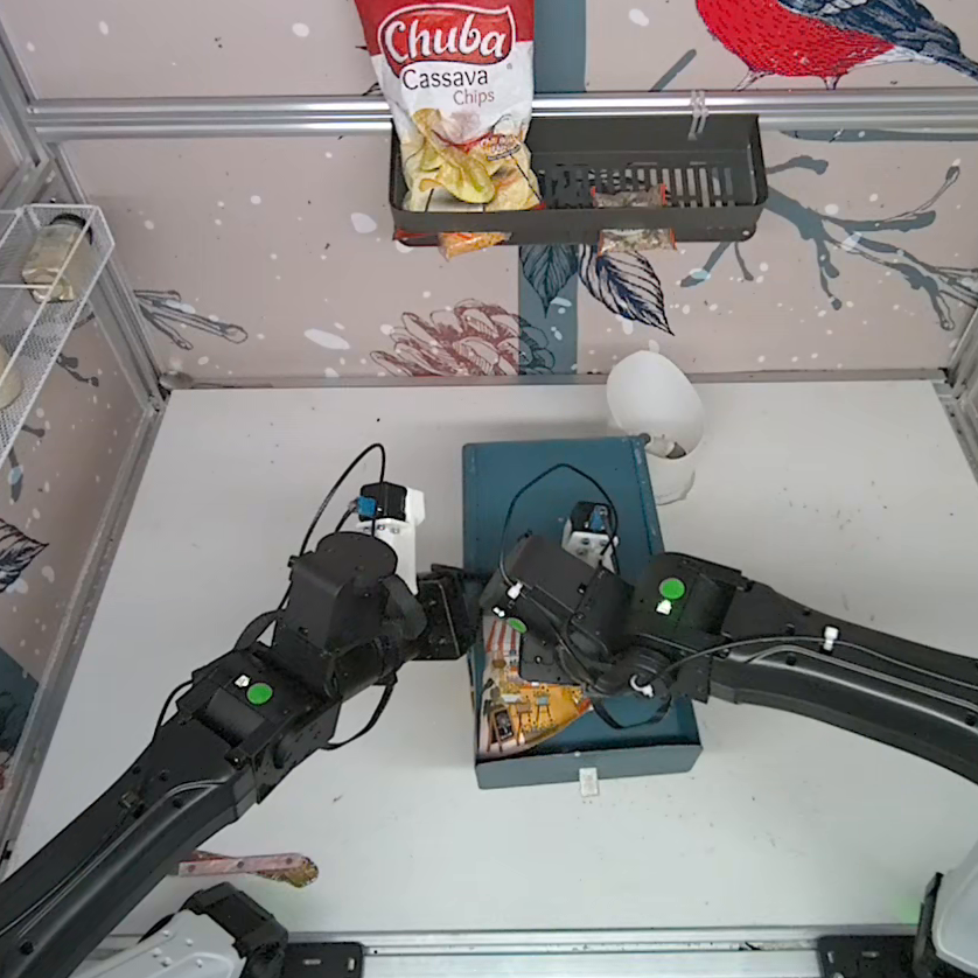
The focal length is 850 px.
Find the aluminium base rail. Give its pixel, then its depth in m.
(711, 973), 0.757 m
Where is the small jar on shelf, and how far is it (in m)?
(49, 273), 0.843 m
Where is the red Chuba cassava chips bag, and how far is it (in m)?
(454, 40), 0.822 m
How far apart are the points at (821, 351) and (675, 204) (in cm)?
43.3
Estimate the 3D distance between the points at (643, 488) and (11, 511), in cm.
70.3
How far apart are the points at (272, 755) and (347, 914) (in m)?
0.368
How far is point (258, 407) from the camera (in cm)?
122.0
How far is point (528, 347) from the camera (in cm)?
124.7
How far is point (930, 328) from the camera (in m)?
1.230
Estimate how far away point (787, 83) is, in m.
0.968
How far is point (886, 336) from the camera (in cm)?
122.5
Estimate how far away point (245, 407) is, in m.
1.225
